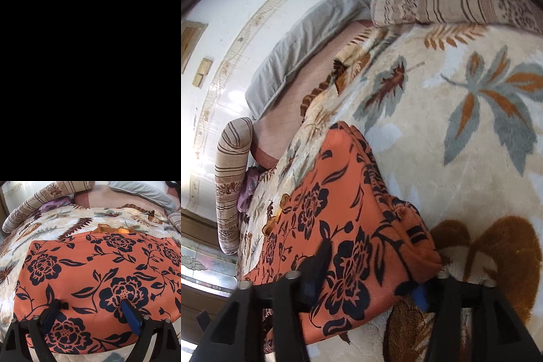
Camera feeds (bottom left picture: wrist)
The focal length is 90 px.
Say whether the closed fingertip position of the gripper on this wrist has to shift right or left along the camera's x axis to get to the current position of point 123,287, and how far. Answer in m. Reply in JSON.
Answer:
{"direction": "right", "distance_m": 0.047}

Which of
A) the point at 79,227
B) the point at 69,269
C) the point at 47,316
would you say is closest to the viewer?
the point at 47,316

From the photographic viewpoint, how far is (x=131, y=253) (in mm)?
157

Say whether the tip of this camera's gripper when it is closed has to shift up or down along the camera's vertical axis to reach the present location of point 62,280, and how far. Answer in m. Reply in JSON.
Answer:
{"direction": "up", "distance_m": 0.028}

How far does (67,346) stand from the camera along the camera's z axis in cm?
7.3

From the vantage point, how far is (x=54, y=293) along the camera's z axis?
4.62 inches

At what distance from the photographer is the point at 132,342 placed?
70 mm

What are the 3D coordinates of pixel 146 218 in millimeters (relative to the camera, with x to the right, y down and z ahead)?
(337, -327, 362)

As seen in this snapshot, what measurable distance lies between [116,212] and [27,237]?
47.5cm

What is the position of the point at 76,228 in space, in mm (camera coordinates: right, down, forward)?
(-48, -156, 277)

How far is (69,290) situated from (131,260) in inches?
4.77

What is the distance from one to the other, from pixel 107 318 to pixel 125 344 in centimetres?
4.7

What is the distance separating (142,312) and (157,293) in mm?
42

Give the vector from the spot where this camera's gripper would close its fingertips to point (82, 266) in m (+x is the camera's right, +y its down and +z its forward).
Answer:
(-0.014, -0.051, 0.016)

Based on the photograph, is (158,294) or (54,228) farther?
(54,228)

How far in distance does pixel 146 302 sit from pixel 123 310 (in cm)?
4.0

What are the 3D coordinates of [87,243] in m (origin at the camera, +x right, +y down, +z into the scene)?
(-0.008, -0.063, 0.184)

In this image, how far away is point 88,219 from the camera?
314 mm

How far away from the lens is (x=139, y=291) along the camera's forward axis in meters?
0.106

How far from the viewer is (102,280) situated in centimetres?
12.4

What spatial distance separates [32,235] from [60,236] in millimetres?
161

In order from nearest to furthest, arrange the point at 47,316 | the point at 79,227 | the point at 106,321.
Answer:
the point at 47,316
the point at 106,321
the point at 79,227

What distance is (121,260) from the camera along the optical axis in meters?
0.148

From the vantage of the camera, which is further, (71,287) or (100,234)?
(100,234)

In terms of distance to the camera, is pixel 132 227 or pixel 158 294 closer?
pixel 158 294

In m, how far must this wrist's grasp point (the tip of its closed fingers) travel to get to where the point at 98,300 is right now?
0.025

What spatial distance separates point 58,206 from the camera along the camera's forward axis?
1.329ft
